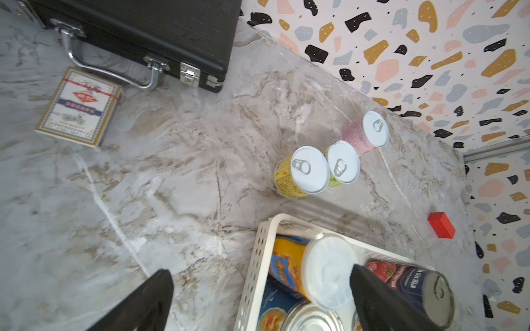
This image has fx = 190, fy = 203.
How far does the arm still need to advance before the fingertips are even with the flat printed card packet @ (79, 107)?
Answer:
Around 0.181 m forward.
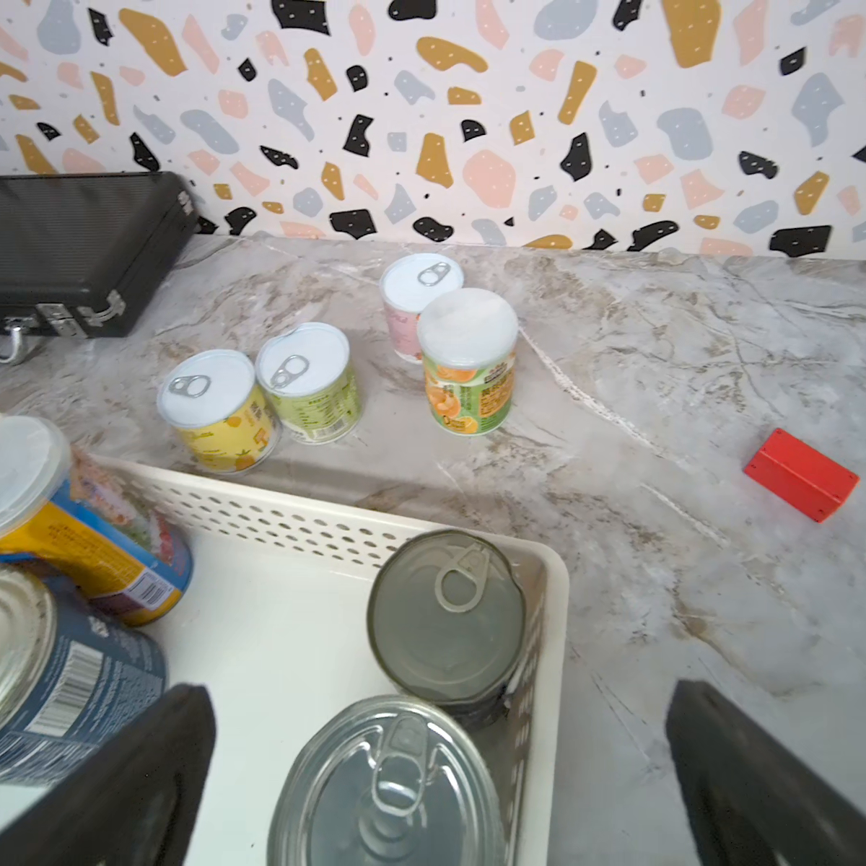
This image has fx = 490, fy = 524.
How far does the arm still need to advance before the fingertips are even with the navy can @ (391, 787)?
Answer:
Around 0.047 m forward.
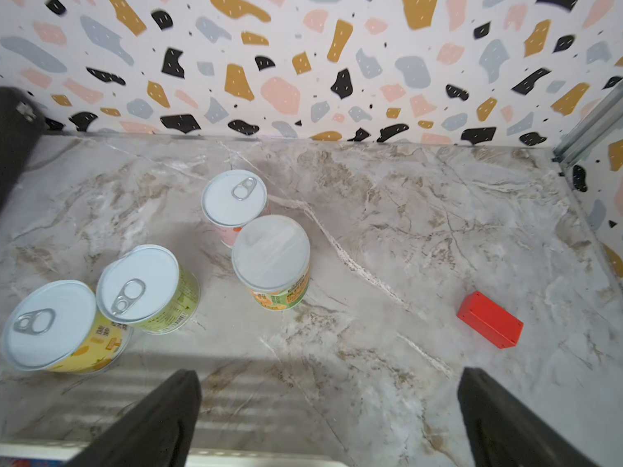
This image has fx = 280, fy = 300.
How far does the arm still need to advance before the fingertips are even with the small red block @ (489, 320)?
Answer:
Around 0.172 m forward.
